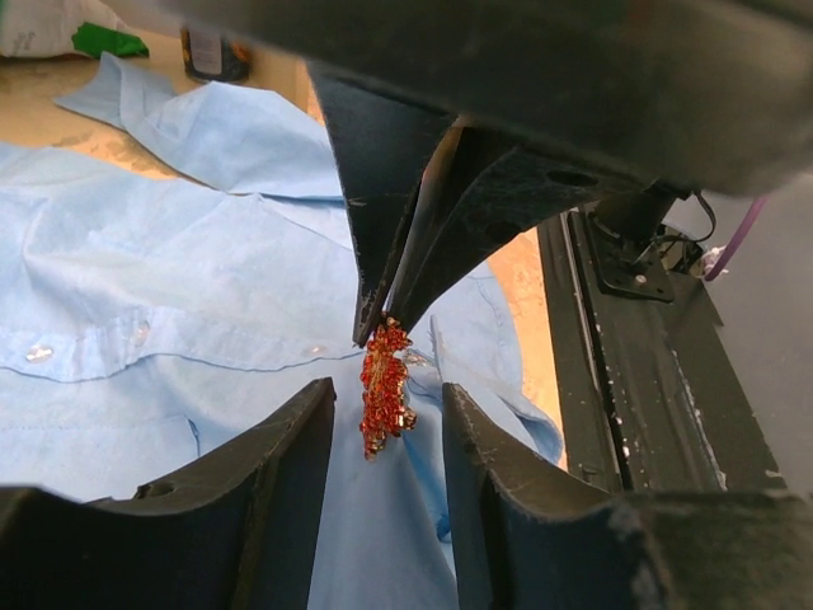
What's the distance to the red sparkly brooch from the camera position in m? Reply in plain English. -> The red sparkly brooch is at a depth of 0.143 m.
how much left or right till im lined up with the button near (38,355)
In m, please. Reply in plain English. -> Taken left-right from the claw, the button near (38,355) is located 0.208 m left.
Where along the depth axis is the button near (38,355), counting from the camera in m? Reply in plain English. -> From where the picture was taken, the button near (38,355) is about 0.282 m away.
